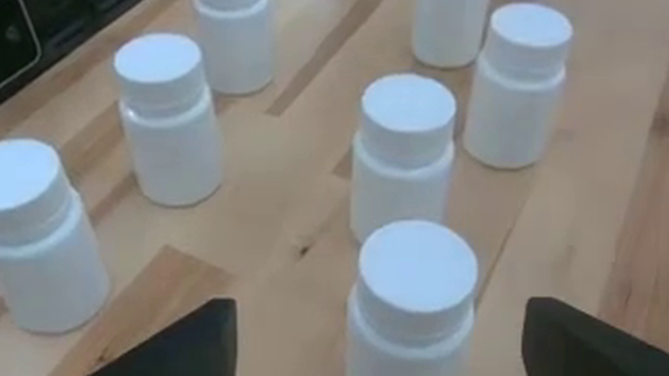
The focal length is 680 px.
Question: Let me know the depth of the bottle cap located at [406, 131]. In inches, please.
Answer: About 9.7 in

Question: Which way should the end effector shift to line up with the bottle cap located at [406, 131], left or right?
Answer: Right

